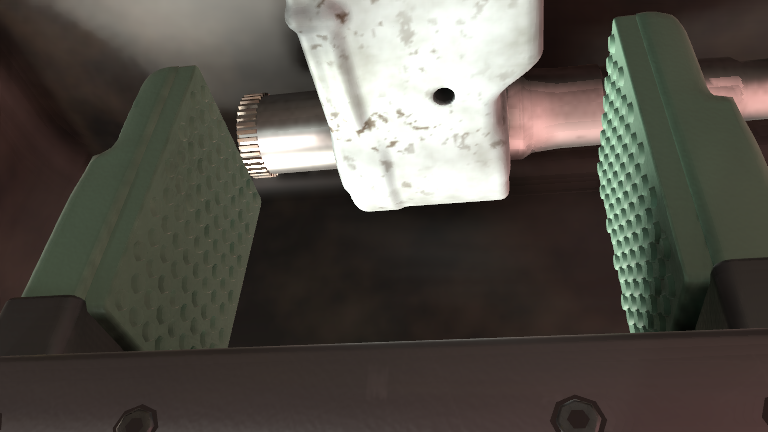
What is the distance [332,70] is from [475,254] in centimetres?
9.3

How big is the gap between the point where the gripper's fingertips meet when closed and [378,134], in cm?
3.0

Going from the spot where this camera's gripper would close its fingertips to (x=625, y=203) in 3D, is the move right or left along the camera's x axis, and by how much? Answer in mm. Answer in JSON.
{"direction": "right", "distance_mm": 33}

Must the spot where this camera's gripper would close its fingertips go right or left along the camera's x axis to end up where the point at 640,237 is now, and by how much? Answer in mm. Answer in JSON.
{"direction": "right", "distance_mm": 31}

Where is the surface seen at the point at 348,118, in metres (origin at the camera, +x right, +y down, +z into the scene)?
(-0.008, -0.022, 0.154)

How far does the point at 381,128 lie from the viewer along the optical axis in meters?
0.16

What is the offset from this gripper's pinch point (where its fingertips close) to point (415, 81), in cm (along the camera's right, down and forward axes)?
(0.2, -1.1, 1.5)

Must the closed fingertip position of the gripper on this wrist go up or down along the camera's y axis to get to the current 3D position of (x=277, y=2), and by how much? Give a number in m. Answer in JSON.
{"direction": "up", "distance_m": 0.040}

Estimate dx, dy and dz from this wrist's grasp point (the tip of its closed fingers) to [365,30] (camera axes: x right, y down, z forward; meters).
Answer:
(-0.009, -0.019, 0.006)

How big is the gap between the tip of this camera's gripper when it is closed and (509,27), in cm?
2.8

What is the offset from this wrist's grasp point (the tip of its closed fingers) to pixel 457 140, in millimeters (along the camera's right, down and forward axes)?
(12, 0, 29)

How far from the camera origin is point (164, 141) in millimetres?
109

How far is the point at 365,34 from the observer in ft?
0.45

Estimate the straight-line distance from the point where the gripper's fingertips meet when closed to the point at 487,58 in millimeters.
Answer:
24

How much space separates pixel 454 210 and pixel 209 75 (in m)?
0.09

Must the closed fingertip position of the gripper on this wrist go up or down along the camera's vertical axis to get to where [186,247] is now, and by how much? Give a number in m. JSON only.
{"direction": "down", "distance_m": 0.023}

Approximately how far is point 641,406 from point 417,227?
0.540 feet

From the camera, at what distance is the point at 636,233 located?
0.10 metres

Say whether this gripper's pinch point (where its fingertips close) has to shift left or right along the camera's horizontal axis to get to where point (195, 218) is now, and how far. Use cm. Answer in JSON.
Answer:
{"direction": "left", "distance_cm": 3.8}

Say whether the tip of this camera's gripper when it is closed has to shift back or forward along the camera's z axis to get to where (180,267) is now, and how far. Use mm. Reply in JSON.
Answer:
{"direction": "back", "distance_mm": 21}
